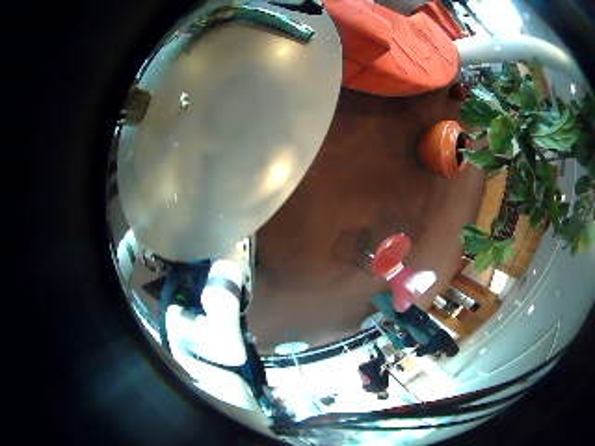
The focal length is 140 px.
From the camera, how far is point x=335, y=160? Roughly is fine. 1.1 m
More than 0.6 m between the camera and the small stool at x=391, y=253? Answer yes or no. yes
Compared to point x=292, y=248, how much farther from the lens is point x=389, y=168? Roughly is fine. 0.3 m
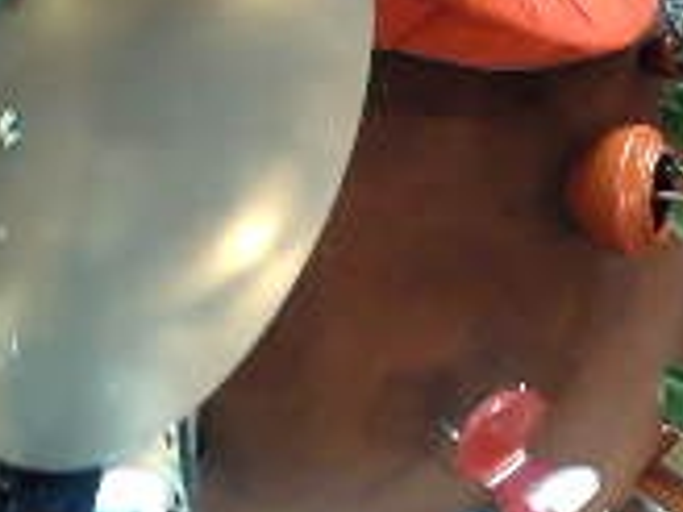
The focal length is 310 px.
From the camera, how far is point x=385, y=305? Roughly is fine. 1.2 m
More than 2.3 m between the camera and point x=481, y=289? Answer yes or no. no
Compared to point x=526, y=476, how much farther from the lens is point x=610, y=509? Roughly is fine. 2.1 m
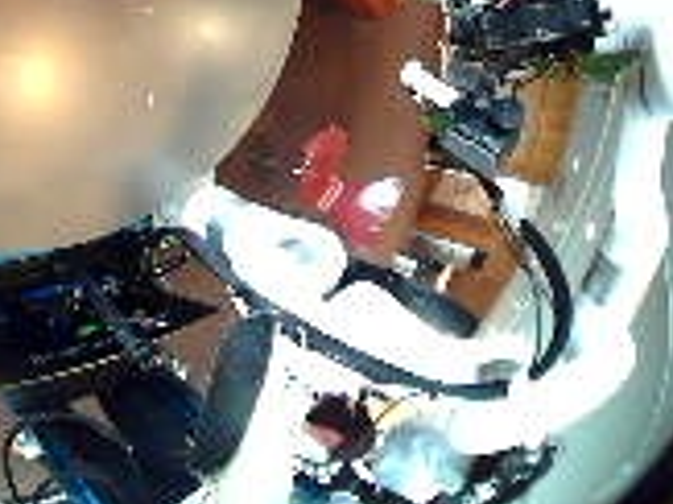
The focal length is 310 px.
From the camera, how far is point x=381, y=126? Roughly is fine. 3.6 m
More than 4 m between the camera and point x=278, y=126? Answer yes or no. no
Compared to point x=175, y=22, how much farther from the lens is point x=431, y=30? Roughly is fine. 4.2 m
